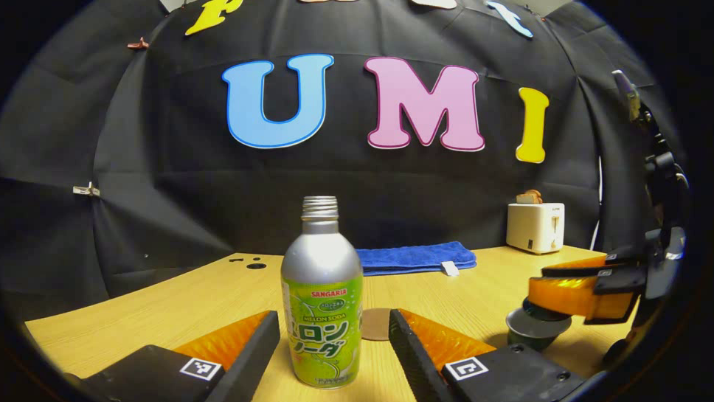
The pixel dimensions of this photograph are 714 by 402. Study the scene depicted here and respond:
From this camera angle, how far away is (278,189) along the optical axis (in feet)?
2.081

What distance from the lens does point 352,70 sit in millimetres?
597

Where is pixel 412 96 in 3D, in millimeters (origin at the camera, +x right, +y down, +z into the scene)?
(166, -338, 606)

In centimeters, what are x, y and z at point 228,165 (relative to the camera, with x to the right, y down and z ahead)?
(-36.7, -11.8, 59.8)

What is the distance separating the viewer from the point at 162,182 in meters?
0.566

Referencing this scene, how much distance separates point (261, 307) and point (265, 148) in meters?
0.465

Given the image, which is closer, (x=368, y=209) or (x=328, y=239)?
(x=328, y=239)

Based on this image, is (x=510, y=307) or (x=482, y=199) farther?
(x=482, y=199)

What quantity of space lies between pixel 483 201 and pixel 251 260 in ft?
2.495

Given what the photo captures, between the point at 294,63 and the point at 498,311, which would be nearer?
the point at 498,311

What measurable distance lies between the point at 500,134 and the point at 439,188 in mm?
307

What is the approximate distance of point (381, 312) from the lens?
13.66 inches

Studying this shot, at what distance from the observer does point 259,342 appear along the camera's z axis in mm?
101

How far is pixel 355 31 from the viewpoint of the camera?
0.583m

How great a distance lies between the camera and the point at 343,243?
0.589ft

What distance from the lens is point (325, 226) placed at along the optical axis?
0.178m

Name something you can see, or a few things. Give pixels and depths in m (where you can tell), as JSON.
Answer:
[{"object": "dark teacup", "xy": [529, 330]}, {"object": "wooden table", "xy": [172, 308], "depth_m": 0.280}]

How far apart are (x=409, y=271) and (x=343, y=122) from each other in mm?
472
